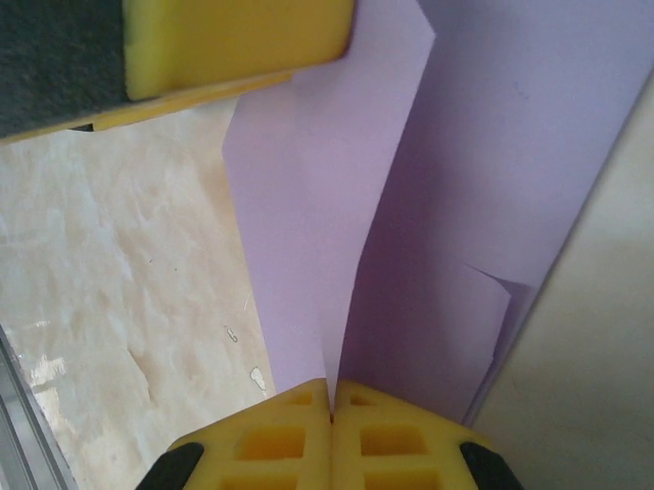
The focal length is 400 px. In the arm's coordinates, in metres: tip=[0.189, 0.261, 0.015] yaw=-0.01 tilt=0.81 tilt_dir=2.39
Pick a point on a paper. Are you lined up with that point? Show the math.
Paper: at (491, 204)
Going straight down, the gripper lands at: (343, 395)
Error right in the image ≈ 0.037 m
Error up in the image ≈ 0.042 m
Image right, in the arm's axes = (cos(yaw), sin(yaw)) = (cos(-0.01), sin(-0.01)) = (1.000, -0.010)
Image up, in the arm's axes = (-sin(yaw), cos(yaw)) = (0.010, 1.000)
Move = error right × image right + error up × image up = 0.037 × (1.000, -0.010) + 0.042 × (0.010, 1.000) = (0.037, 0.042) m
Goal = tip + move = (0.189, 0.261) + (0.037, 0.042) = (0.226, 0.303) m
Distance to move = √(0.037² + 0.042²) = 0.056 m
Lined up (within 0.02 m)? 0.056 ≥ 0.02, so no
